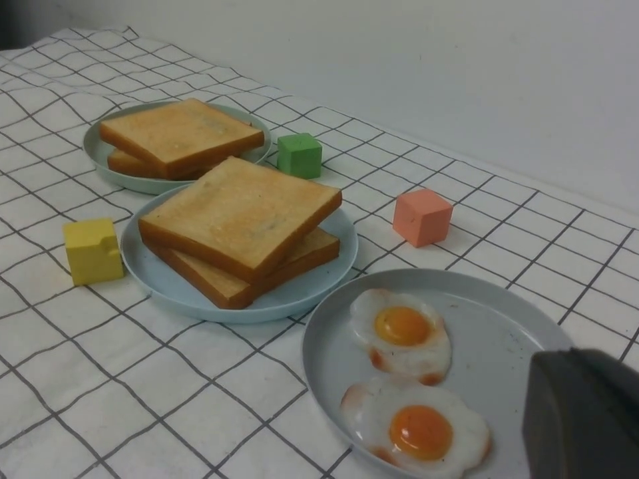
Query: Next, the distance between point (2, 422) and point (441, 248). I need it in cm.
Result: About 35.1 centimeters
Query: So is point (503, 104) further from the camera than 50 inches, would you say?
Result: No
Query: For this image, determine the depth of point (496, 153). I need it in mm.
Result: About 644 millimeters
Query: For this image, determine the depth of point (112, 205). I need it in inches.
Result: About 21.5 inches
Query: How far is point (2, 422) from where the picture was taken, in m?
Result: About 0.352 meters
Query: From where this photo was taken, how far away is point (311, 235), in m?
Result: About 0.494 meters
